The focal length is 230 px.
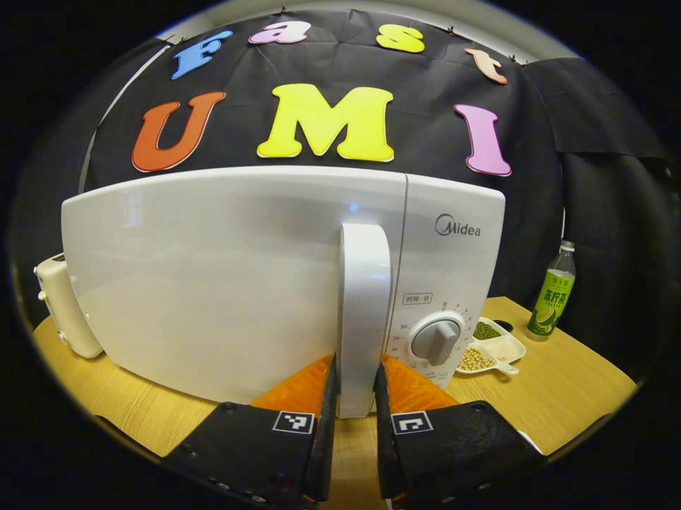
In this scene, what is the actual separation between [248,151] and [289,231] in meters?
0.514

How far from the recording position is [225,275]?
115 mm

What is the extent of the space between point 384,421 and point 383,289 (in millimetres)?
64

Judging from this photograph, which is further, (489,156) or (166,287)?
(489,156)

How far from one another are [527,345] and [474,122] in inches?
28.37

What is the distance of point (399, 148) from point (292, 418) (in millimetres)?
631

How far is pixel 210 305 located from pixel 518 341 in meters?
0.418

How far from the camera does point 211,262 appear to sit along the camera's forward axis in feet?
0.370

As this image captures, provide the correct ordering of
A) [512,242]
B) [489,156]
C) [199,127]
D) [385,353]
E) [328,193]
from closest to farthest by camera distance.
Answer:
[328,193]
[385,353]
[199,127]
[489,156]
[512,242]

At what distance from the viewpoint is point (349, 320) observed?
0.311 feet

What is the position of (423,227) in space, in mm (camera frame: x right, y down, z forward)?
(43, -17, 112)

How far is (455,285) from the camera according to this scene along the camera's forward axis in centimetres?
12.3

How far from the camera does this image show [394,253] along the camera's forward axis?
115mm

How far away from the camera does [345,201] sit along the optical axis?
0.107m

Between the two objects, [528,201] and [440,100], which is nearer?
[440,100]

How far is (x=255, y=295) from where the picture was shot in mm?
119

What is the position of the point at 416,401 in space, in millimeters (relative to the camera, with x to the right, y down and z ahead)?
(32, 74, 77)

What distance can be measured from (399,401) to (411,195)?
0.113 metres

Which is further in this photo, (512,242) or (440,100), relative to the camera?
(512,242)

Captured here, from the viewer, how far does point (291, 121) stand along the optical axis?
48.2 cm

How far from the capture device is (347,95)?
0.482 m

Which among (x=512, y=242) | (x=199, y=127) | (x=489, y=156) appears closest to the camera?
(x=199, y=127)

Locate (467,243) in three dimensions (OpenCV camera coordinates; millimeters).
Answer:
(73, -8, 116)
